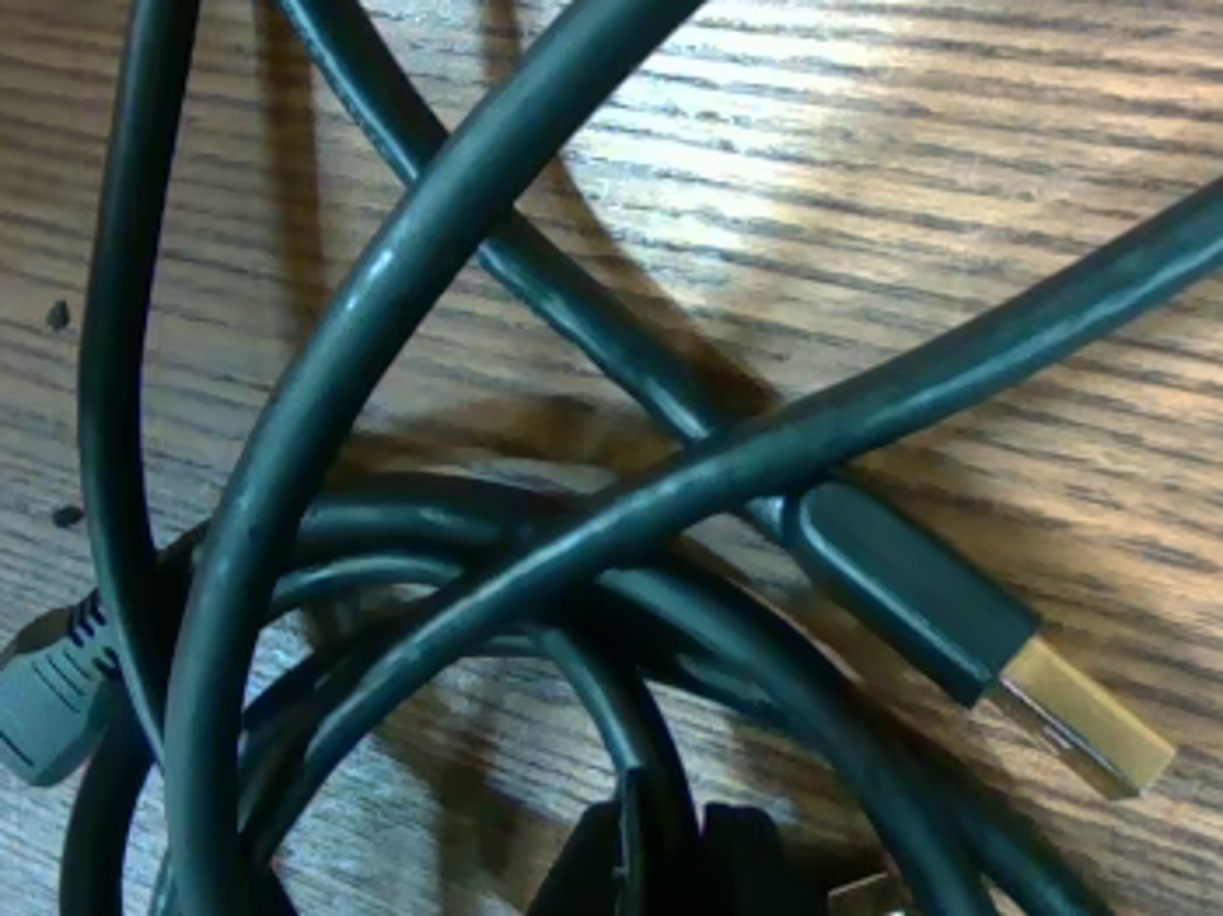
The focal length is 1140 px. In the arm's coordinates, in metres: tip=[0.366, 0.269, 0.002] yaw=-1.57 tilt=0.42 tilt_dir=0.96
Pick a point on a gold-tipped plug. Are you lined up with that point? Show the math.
Gold-tipped plug: at (1050, 693)
Spot straight below the gripper: (731, 789)
Gap right in the image ~ 0.028 m
Gap up in the image ~ 0.017 m
Image right, in the arm's axes = (cos(yaw), sin(yaw)) = (cos(-1.57), sin(-1.57)) = (0.001, -1.000)
Image up, in the arm's axes = (-sin(yaw), cos(yaw)) = (1.000, 0.001)
Move = gap right * image right + gap up * image up = 0.028 * (0.001, -1.000) + 0.017 * (1.000, 0.001) = (0.017, -0.028) m
Target = tip + move = (0.366, 0.269) + (0.017, -0.028) = (0.383, 0.241) m
Length of the move = sqrt(0.017**2 + (-0.028)**2) = 0.033 m
Lined up (within 0.02 m)? 0.033 >= 0.02, so no
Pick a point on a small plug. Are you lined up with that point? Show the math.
Small plug: at (47, 697)
Spot straight below the gripper: (731, 789)
Gap right in the image ~ -0.074 m
Gap up in the image ~ 0.001 m
Image right, in the arm's axes = (cos(yaw), sin(yaw)) = (cos(-1.57), sin(-1.57)) = (0.001, -1.000)
Image up, in the arm's axes = (-sin(yaw), cos(yaw)) = (1.000, 0.001)
Move = gap right * image right + gap up * image up = -0.074 * (0.001, -1.000) + 0.001 * (1.000, 0.001) = (0.001, 0.074) m
Target = tip + move = (0.366, 0.269) + (0.001, 0.074) = (0.367, 0.343) m
Length of the move = sqrt(0.001**2 + 0.074**2) = 0.074 m
Lined up (within 0.02 m)? 0.074 >= 0.02, so no
